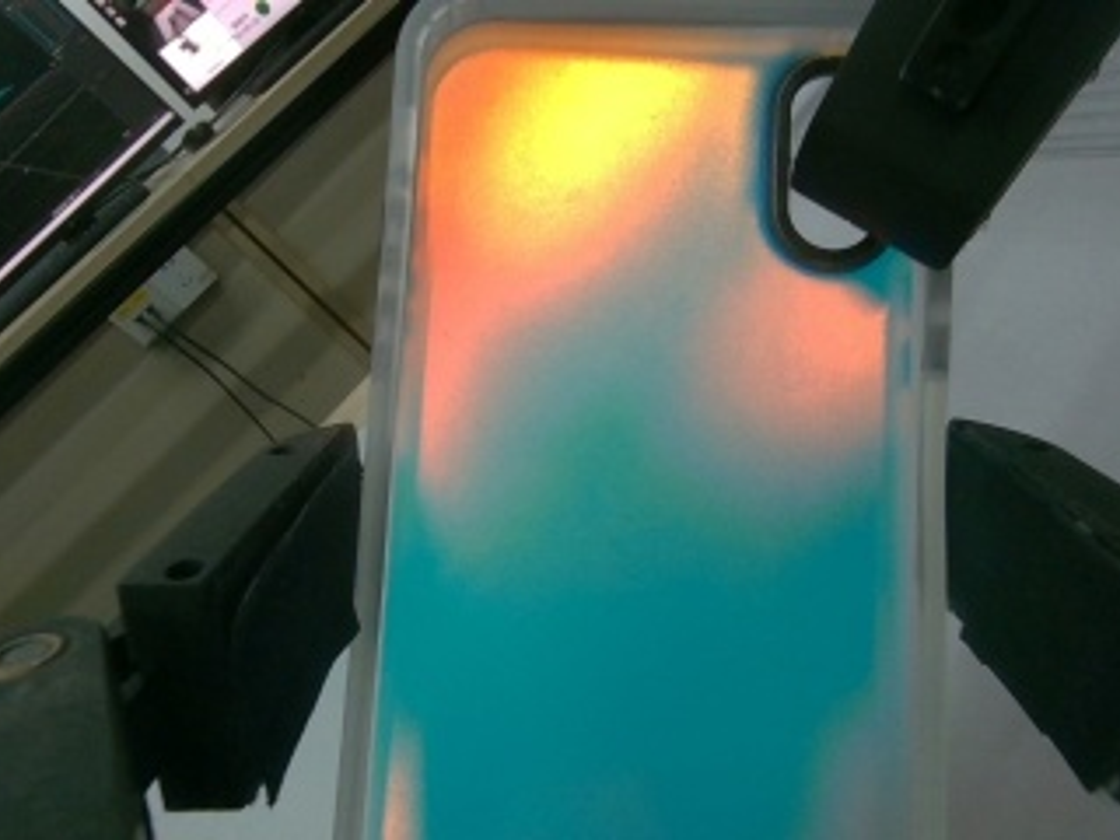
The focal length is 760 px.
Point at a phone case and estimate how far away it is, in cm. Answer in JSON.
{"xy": [642, 498], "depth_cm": 8.9}
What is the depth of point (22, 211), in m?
1.452
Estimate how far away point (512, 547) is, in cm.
8.9
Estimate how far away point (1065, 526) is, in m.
0.066
